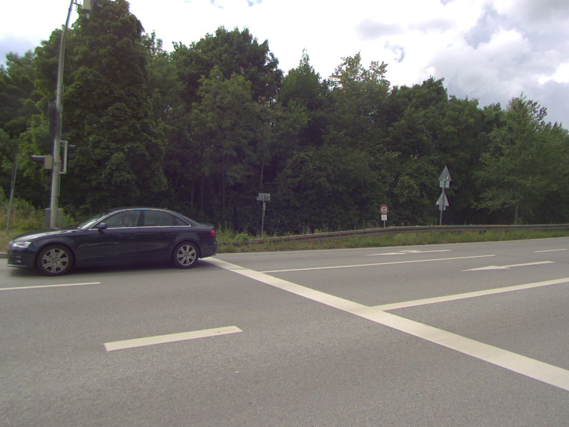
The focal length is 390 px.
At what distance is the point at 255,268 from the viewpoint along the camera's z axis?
29.8 ft

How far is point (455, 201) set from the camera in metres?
35.4

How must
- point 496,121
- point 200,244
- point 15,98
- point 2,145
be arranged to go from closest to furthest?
1. point 200,244
2. point 2,145
3. point 15,98
4. point 496,121

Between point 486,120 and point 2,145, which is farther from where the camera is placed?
point 486,120

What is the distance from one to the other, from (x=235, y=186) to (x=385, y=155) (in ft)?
41.5

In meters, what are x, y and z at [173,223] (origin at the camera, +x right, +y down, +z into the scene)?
(-2.90, 0.24, 10.15)

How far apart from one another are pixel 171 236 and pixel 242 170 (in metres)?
18.1

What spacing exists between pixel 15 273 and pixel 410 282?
7694 mm

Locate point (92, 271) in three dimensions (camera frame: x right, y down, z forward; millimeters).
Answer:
(-3979, 1163, 7976)

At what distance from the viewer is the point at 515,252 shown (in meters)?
15.0

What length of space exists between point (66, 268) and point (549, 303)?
29.6 ft

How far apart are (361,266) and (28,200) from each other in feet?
62.9

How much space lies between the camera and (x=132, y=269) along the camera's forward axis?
27.2 ft

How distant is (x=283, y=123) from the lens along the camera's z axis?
95.3 feet

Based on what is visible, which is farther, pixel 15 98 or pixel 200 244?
pixel 15 98

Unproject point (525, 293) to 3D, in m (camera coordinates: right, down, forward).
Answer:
(4.30, 1.37, 7.37)

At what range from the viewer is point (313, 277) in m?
8.28

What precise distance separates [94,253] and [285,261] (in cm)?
471

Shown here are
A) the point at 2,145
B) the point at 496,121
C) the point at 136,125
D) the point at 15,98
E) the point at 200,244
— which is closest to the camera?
the point at 200,244

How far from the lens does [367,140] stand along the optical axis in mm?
34355

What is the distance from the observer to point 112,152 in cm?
1682

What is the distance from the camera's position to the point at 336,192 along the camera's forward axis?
101 ft
